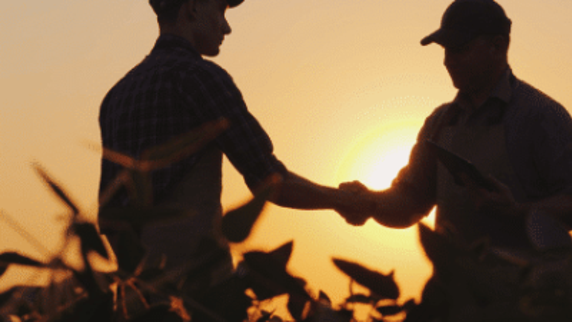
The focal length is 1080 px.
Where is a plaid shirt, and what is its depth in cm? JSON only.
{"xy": [179, 112], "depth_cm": 285.7}
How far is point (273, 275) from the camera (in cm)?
144.5
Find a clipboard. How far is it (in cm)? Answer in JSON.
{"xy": [459, 166], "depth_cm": 237.1}
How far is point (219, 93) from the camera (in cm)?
284.1
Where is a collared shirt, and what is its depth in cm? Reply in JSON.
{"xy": [525, 143], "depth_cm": 319.6}
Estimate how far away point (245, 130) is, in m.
2.891
